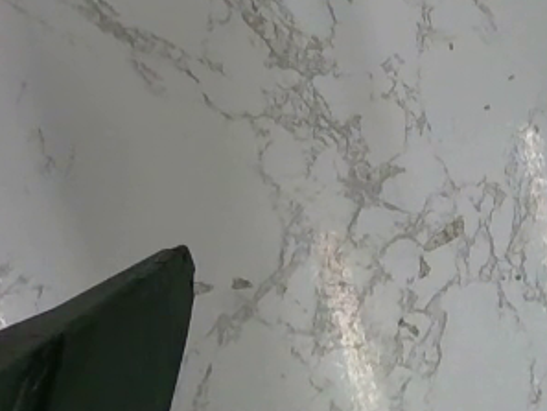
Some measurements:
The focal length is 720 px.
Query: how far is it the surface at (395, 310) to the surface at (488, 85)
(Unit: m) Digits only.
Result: 0.127
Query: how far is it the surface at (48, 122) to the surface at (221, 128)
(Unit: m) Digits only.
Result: 0.071
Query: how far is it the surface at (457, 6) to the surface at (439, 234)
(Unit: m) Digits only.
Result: 0.119
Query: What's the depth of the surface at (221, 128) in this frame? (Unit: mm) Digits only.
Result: 334
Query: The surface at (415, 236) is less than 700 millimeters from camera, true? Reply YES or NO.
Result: YES
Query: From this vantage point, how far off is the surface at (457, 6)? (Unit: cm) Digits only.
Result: 36.3
